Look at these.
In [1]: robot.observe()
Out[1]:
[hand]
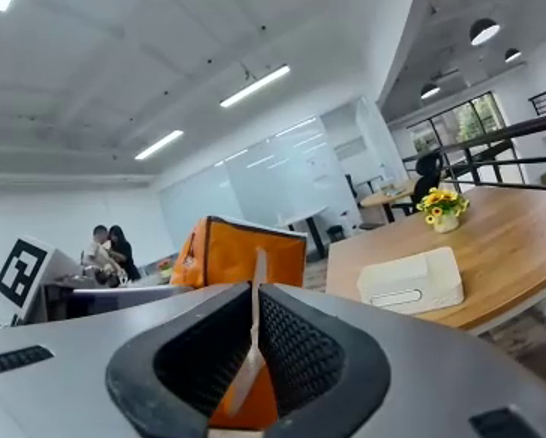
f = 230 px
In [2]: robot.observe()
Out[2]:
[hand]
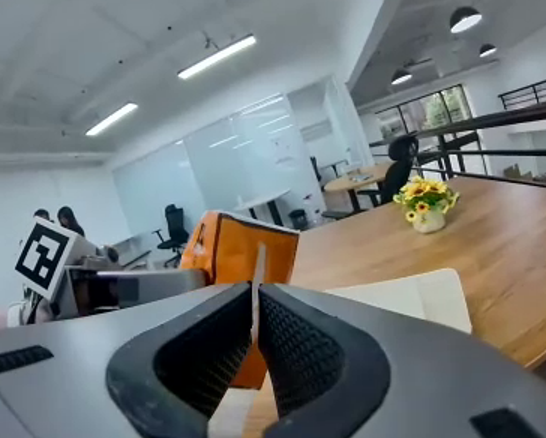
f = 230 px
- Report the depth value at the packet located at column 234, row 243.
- 0.7 feet
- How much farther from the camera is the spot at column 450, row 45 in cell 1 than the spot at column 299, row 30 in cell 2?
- 2.3 feet
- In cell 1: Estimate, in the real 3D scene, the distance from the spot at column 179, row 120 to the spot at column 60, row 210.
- 10.1 feet
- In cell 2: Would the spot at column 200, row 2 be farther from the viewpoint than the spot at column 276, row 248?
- yes
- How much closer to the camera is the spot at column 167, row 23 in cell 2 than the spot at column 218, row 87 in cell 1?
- 4.9 feet
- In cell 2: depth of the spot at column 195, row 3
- 6.8 feet
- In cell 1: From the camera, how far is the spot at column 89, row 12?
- 4.5 feet
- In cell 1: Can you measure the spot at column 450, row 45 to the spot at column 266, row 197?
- 19.4 feet
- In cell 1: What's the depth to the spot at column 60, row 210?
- 10.9 feet
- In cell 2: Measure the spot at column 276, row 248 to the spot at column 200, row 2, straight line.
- 11.7 feet
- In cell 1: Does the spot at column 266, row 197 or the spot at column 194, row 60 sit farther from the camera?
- the spot at column 266, row 197
